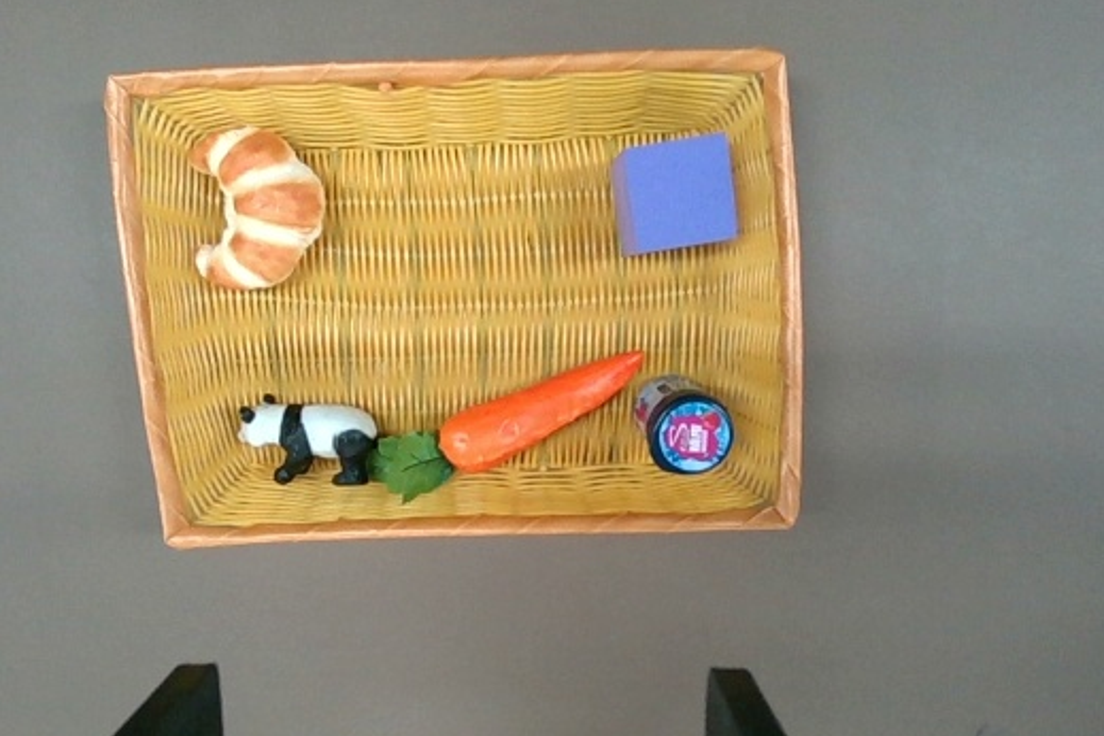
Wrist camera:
To keep a napkin apart from the croissant, which side of the photo, right or left, should it be placed on? Format: JSON

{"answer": "right"}

In a per-half count of items, which half's total, left or right, does the croissant not add to? Format: JSON

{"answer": "right"}

